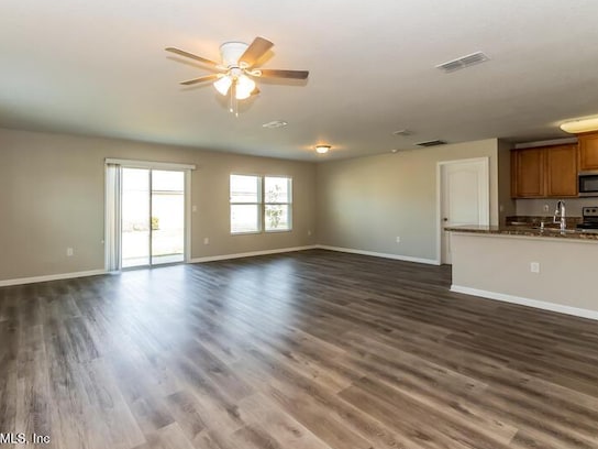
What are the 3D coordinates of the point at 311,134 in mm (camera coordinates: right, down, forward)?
(204, -1524, 5709)

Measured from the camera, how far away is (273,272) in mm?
6208

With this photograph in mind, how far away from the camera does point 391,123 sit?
198 inches

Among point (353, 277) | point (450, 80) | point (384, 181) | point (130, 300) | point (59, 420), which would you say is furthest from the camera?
point (384, 181)

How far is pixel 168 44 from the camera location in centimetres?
248

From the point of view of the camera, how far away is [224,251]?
25.4ft

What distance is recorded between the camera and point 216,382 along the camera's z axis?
7.74 ft

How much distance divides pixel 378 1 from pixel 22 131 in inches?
228

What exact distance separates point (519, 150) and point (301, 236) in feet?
17.3

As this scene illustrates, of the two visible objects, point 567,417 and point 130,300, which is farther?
point 130,300

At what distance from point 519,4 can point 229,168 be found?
6335 millimetres

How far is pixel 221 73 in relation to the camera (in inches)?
104

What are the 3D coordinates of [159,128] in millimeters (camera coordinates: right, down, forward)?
(-2187, -1508, 5124)

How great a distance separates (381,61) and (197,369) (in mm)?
2917

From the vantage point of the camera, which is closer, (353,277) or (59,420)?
(59,420)

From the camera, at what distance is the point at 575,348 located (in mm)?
3070

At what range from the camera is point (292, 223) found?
915 cm

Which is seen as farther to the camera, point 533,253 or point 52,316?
point 533,253

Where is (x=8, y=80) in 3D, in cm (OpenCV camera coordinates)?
(-283, -140, 310)

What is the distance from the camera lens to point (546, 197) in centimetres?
646

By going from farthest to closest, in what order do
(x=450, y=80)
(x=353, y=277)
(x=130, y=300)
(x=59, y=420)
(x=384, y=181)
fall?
(x=384, y=181), (x=353, y=277), (x=130, y=300), (x=450, y=80), (x=59, y=420)

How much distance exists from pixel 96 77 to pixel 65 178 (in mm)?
3267

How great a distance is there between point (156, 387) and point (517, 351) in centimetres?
294
